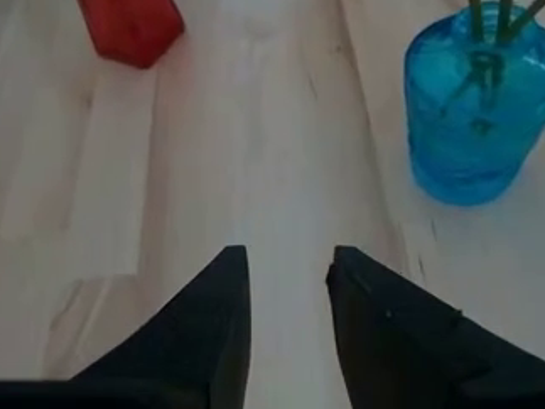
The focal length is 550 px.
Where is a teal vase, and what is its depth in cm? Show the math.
Location: (486, 88)
Edge pixels: (404, 60), (535, 141)
Size in pixels = √((535 − 404)² + (141 − 60)²) = 154 px
True size ≈ 6.8 cm
Depth = focal length × true size / size in pixels = 550 × 6.8 / 154 = 24.3 cm
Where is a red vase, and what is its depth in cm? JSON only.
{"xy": [130, 12], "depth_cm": 36.8}
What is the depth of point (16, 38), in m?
0.44
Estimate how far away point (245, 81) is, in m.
0.37
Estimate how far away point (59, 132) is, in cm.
36.9
